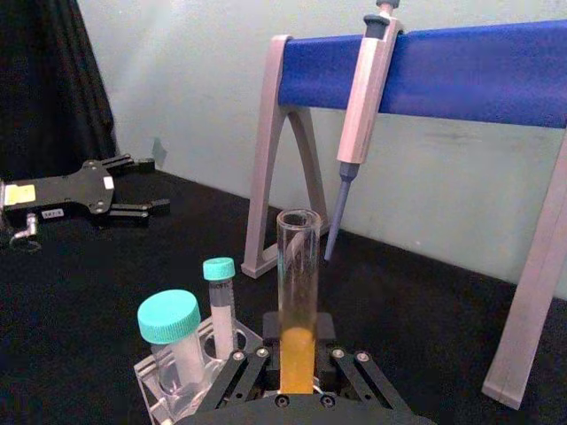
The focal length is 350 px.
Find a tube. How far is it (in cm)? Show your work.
Position in the image: (306, 269)
Edges: (278, 301), (316, 301)
Size in the image = 316 − 278 = 38 px
Physical size ≈ 1.5 cm
Distance = focal length × physical size / size in the image = 350 × 1.5 / 38 = 13.8 cm
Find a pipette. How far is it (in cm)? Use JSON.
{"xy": [383, 27], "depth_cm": 27.0}
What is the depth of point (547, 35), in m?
0.23
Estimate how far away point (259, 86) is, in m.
0.56
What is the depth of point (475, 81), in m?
0.26
